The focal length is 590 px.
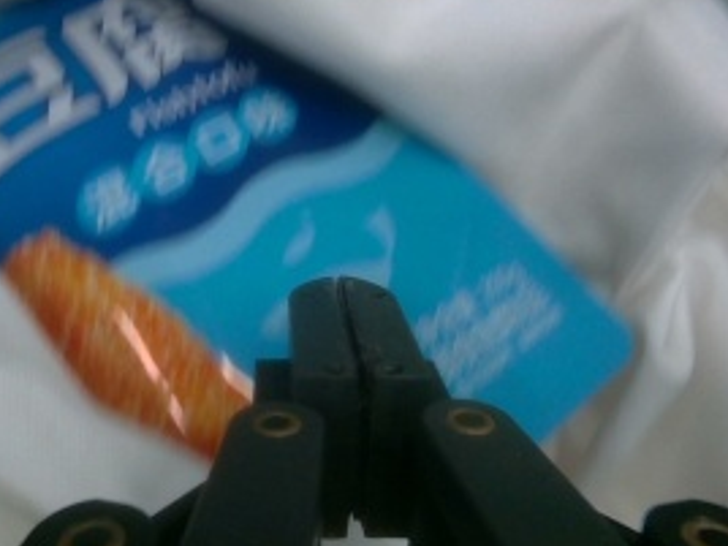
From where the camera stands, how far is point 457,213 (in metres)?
0.149

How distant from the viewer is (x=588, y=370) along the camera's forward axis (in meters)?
0.139

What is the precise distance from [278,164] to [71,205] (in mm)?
51

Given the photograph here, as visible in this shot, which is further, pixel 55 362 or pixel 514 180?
pixel 514 180

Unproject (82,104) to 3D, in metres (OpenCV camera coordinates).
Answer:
(-0.073, -0.044, 0.146)

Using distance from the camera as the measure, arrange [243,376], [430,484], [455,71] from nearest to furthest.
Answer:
[430,484]
[243,376]
[455,71]

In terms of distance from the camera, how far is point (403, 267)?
13.7cm

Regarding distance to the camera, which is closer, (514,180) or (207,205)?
(207,205)

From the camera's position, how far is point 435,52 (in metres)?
0.147

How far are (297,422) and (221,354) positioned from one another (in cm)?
5.6

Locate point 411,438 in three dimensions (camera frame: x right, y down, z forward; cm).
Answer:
(0.6, 2.0, 7.3)

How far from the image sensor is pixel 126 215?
0.435 feet

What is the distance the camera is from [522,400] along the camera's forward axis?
129mm

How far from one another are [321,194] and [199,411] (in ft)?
0.192

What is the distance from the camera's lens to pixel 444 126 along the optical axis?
154mm

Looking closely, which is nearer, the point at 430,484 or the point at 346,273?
the point at 430,484

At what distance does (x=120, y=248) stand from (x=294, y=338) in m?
0.065

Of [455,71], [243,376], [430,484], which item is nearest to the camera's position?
[430,484]

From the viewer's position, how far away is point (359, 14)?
14.7 cm

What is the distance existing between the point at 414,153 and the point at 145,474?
0.330ft

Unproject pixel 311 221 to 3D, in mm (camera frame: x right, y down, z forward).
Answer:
(-13, -12, 138)

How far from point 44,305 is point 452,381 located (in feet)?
0.301

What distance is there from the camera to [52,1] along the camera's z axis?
161 millimetres
